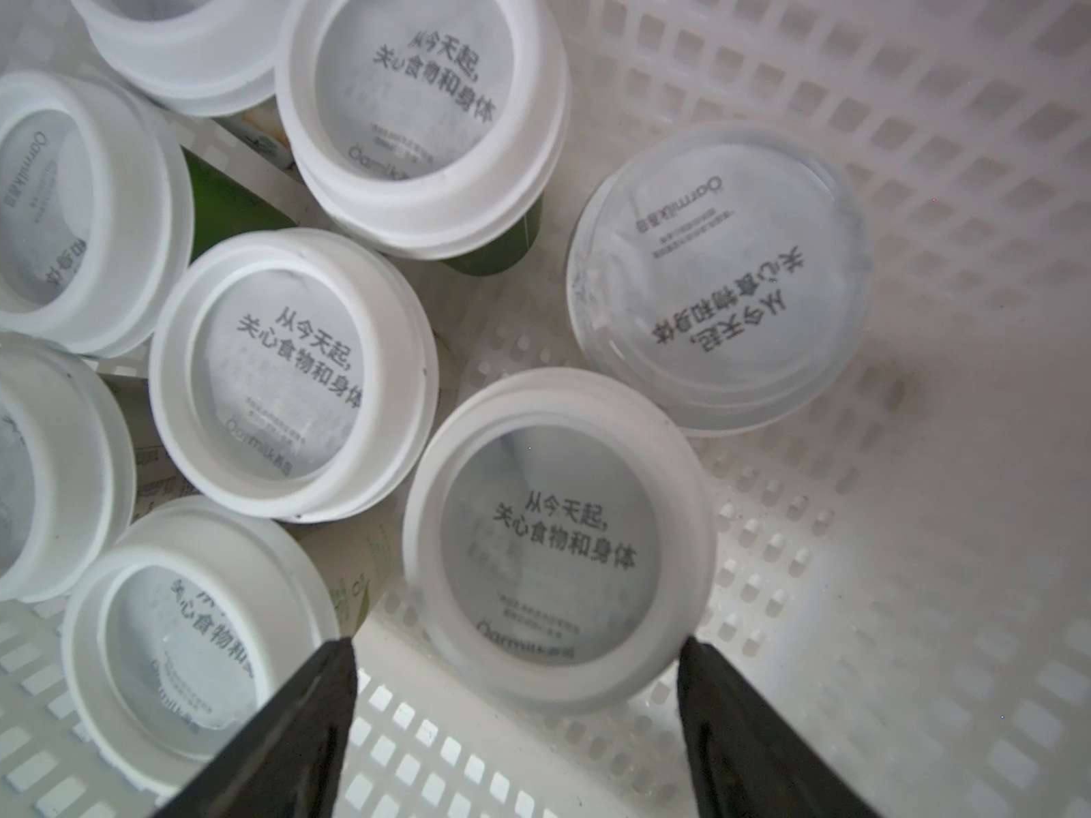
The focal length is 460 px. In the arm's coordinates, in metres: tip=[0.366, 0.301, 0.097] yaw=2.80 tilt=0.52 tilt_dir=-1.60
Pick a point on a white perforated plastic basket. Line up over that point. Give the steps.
White perforated plastic basket: at (933, 609)
Going straight down, the gripper lands at: (514, 649)
Offset right in the picture ≈ 0.113 m
Offset up in the picture ≈ -0.001 m
Picture right, in the arm's axes = (cos(yaw), sin(yaw)) = (cos(2.80), sin(2.80)) = (-0.942, 0.335)
Picture up, in the arm's axes = (-sin(yaw), cos(yaw)) = (-0.335, -0.942)
Move = offset right × picture right + offset up × picture up = 0.113 × (-0.942, 0.335) + (-0.001) × (-0.335, -0.942) = (-0.106, 0.039) m
Goal = tip + move = (0.366, 0.301) + (-0.106, 0.039) = (0.260, 0.340) m
Distance to move = √((-0.106)² + 0.039²) = 0.113 m
Lined up before moving (within 0.02 m)? 0.113 ≥ 0.02, so no
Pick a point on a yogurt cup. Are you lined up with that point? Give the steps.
Yogurt cup: at (423, 92)
Going straight down, the gripper lands at: (514, 649)
Offset right in the picture ≈ -0.022 m
Offset up in the picture ≈ 0.122 m
Picture right, in the arm's axes = (cos(yaw), sin(yaw)) = (cos(2.80), sin(2.80)) = (-0.942, 0.335)
Picture up, in the arm's axes = (-sin(yaw), cos(yaw)) = (-0.335, -0.942)
Move = offset right × picture right + offset up × picture up = -0.022 × (-0.942, 0.335) + 0.122 × (-0.335, -0.942) = (-0.020, -0.122) m
Goal = tip + move = (0.366, 0.301) + (-0.020, -0.122) = (0.346, 0.179) m
Distance to move = √((-0.020)² + (-0.122)²) = 0.124 m
Lined up (within 0.02 m)? 0.124 ≥ 0.02, so no
